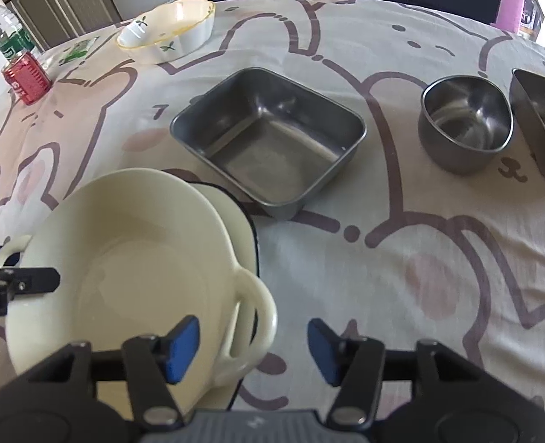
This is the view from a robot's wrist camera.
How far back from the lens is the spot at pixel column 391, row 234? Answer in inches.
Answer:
Close to 9.0 inches.
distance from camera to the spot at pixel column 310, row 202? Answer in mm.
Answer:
Maybe 250 millimetres.
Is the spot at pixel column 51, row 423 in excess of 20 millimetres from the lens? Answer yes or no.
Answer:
Yes
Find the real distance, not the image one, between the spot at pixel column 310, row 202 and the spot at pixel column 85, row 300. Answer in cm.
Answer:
Around 18.5 centimetres, point to point.
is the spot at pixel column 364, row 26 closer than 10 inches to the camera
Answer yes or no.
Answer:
No
